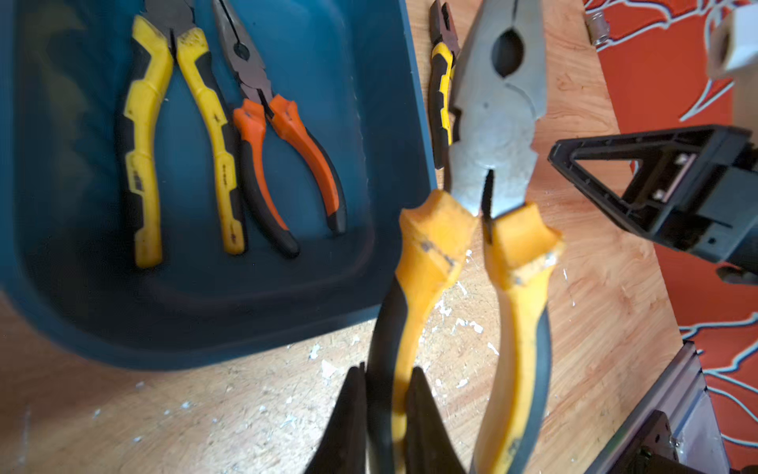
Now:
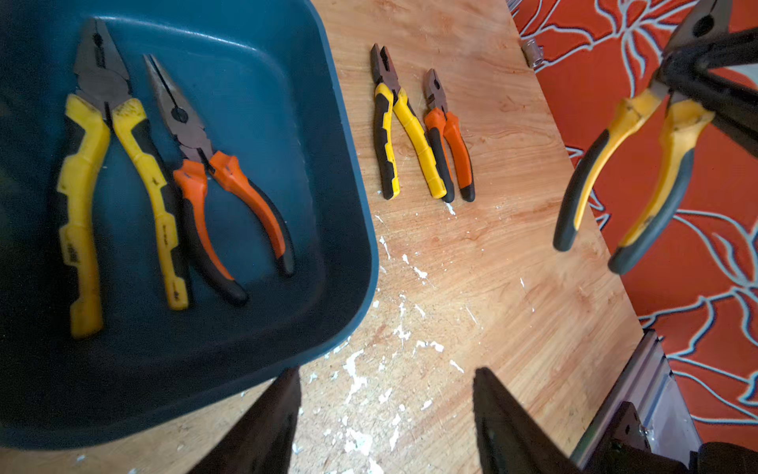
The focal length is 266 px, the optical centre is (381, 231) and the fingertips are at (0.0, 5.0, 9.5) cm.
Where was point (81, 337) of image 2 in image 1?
[144, 267]
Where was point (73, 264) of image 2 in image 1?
[138, 193]
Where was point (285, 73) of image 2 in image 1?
[344, 20]
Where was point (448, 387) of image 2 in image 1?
[484, 369]
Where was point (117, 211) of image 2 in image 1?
[176, 146]
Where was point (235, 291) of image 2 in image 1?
[289, 242]
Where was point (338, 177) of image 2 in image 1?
[398, 135]
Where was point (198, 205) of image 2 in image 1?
[257, 148]
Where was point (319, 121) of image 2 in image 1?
[383, 72]
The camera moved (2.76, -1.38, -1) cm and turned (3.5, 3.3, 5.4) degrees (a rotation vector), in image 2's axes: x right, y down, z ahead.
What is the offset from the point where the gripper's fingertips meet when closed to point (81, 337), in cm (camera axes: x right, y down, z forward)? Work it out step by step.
Same point in image 1: (144, 267)
Lens distortion: small
With the camera's turn undone = (144, 267) rotated by (-3.5, -3.3, -5.4) degrees = (117, 311)
Parallax in x = 117 - 81 = 36 px
Pixels from centre = 117 - 381 = -264 px
Depth = (focal length * move right - pixels from centre * move ahead) / parallax = (266 * 2.76 - (-264) * (-1)) / 36 = (734.16 - 264) / 36 = 470.16 / 36 = 13.1 cm
Right of the camera: about -14.9 cm
Down from the camera: about 4.9 cm
Offset = (right, down, depth) - fingertips = (-14.9, 4.9, 13.1) - (0.0, 5.0, 9.5) = (-14.9, -0.1, 3.6) cm
Would the fingertips close on that exact spot? no
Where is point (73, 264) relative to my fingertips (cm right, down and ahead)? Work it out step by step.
Same point in image 1: (138, 193)
Lens distortion: small
With the camera's turn undone = (138, 193) rotated by (-3.5, -3.3, -5.4) degrees = (108, 233)
Parallax in x = 108 - 73 = 35 px
Pixels from centre = 108 - 381 = -273 px
Depth = (focal length * move right - pixels from centre * move ahead) / parallax = (266 * 2.76 - (-273) * (-1)) / 35 = (734.16 - 273) / 35 = 461.16 / 35 = 13.2 cm
Right of the camera = (x - centre x) * depth / focal length = (73 - 381) * 13.2 / 266 = -15.3 cm
Down from the camera = (y - centre y) * depth / focal length = (264 - 231) * 13.2 / 266 = 1.6 cm
Offset = (right, down, depth) - fingertips = (-15.3, 1.6, 13.2) - (0.0, 5.0, 9.5) = (-15.3, -3.4, 3.7) cm
Would the fingertips close on that exact spot? no
